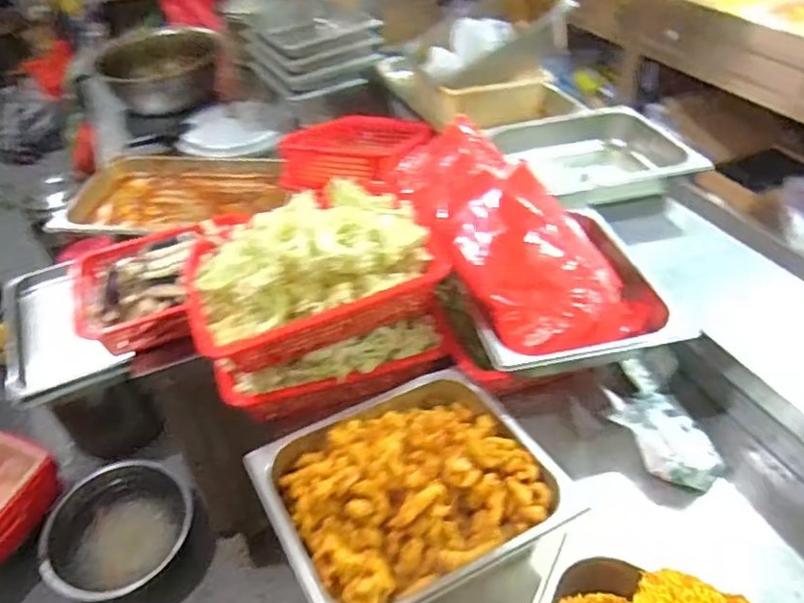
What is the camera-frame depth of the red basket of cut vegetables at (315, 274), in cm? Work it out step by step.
Edges: (190, 333), (434, 238)
Real size across the view ≈ 37.7 cm
Size in pixels = √((434 − 190)² + (333 − 238)²) = 262 px
Focal length ≈ 610 px
Distance = focal length × real size / size in pixels = 610 × 37.7 / 262 = 87.8 cm
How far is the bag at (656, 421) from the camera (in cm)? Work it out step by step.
Edges: (617, 364), (715, 482)
Real size across the view ≈ 21.0 cm
Size in pixels = √((715 − 617)² + (482 − 364)²) = 153 px
Distance = focal length × real size / size in pixels = 610 × 21.0 / 153 = 83.7 cm
